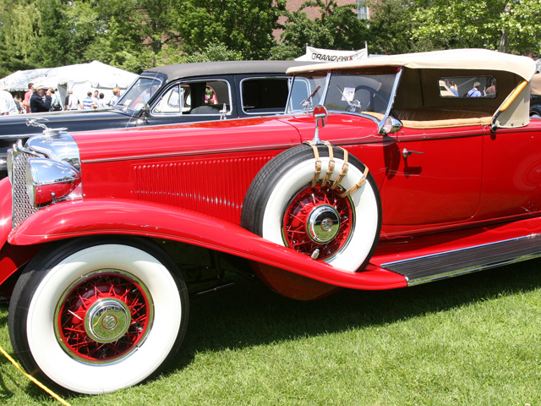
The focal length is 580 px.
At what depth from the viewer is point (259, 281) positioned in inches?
147

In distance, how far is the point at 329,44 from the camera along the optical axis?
92.6ft

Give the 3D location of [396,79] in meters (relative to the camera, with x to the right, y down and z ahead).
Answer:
(0.92, -0.91, 4.15)

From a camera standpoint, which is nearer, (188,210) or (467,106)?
(188,210)

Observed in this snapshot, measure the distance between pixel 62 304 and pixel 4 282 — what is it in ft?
2.04

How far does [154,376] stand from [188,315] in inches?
16.8

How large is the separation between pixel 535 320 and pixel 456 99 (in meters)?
1.88

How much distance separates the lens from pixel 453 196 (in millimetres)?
4338

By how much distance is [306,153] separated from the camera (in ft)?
11.8

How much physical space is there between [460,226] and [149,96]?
3.99 metres

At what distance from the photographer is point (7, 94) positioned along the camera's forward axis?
12724mm

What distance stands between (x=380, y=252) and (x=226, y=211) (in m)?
1.24

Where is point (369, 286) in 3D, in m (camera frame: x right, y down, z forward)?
(0.62, 0.52, 3.59)

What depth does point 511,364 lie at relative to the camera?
3.35 meters

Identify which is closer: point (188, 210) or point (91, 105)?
point (188, 210)

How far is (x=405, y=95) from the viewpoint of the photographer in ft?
14.6

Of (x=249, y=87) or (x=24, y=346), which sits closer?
(x=24, y=346)

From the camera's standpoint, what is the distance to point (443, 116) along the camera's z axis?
4.48 meters

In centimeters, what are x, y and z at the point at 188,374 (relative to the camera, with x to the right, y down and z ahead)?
(-47, 100, 342)

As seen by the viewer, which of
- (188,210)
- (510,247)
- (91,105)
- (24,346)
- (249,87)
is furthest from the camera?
(91,105)

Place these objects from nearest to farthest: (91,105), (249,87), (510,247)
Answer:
1. (510,247)
2. (249,87)
3. (91,105)

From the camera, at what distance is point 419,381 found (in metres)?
3.20

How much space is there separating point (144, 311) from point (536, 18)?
59.1 ft
